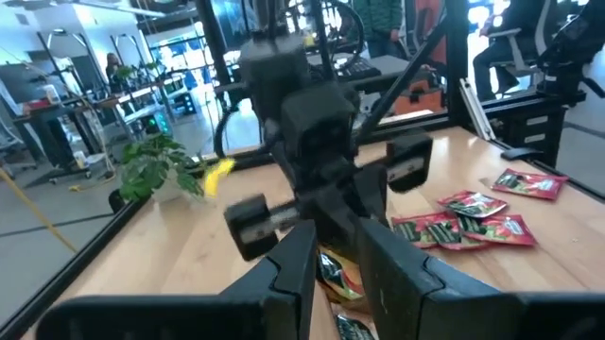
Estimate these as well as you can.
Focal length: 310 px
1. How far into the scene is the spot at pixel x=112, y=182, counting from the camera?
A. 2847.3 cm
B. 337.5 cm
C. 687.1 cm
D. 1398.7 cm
B
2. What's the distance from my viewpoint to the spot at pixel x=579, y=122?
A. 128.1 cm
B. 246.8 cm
B
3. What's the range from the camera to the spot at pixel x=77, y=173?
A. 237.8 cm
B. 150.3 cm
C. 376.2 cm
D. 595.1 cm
C
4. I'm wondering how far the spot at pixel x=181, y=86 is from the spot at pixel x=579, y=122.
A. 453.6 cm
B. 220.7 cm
A
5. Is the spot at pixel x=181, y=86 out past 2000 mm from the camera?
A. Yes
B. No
A
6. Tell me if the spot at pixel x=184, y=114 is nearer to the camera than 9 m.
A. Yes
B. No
A
